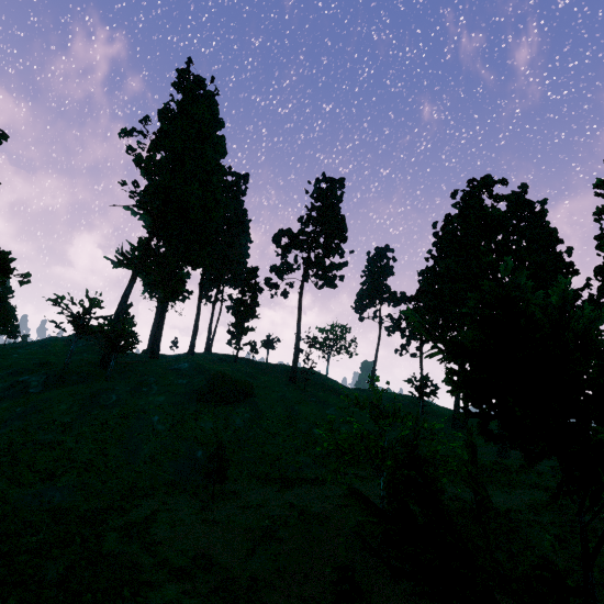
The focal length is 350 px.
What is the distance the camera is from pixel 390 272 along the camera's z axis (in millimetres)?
74097

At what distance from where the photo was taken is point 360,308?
71.8 m

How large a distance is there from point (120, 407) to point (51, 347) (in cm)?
3303

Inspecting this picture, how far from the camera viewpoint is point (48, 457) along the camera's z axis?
25.5 metres

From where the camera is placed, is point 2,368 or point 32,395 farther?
point 2,368

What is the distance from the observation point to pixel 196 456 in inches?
1109

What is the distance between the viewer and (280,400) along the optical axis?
41.5m

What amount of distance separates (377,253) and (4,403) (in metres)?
64.4

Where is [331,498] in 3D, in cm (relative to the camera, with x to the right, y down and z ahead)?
(194, 1298, 2333)

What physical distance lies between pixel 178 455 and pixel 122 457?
165 inches

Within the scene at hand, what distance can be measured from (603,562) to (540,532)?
2999mm

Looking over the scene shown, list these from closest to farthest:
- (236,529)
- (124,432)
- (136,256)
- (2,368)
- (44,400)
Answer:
(236,529)
(124,432)
(44,400)
(2,368)
(136,256)

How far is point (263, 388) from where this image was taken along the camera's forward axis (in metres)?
44.4

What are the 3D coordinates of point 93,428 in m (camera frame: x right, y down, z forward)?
(-18.01, 10.98, 30.14)

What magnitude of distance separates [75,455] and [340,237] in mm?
44894

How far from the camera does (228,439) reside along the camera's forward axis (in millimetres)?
32108

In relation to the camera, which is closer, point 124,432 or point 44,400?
point 124,432

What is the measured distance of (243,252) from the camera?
64873 mm

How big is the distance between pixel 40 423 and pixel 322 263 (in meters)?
41.9

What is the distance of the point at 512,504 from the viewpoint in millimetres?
21095

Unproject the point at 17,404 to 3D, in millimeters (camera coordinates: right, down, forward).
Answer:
(-27724, 9983, 33726)

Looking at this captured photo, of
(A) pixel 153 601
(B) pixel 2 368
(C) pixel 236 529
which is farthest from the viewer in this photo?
(B) pixel 2 368

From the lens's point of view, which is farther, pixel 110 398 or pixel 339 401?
pixel 339 401
